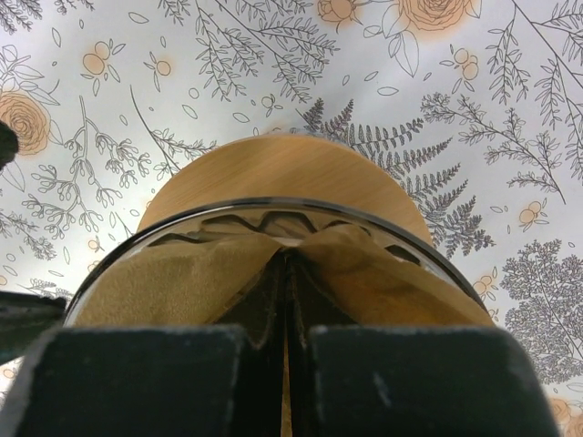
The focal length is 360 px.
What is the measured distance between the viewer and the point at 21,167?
0.235 metres

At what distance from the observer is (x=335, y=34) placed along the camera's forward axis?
0.674 feet

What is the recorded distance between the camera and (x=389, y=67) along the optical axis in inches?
8.30

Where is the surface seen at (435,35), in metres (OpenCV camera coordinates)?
(0.084, -0.106, 0.204)

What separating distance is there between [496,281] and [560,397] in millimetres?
130

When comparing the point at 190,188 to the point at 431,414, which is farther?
the point at 190,188

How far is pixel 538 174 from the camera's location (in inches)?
9.05

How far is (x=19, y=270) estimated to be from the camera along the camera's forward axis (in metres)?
0.262

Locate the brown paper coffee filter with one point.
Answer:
(174,283)

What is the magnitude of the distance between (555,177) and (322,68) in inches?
6.59

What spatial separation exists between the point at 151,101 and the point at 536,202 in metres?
0.258

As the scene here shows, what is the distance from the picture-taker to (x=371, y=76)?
21.3 centimetres

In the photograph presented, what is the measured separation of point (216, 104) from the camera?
220 millimetres

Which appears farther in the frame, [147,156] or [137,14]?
[147,156]

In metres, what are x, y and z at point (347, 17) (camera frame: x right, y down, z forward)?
(0.033, -0.115, 0.202)

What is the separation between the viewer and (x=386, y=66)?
0.210 meters

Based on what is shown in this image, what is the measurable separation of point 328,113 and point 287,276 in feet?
0.444

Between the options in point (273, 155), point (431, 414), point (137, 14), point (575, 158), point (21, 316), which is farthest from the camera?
point (575, 158)
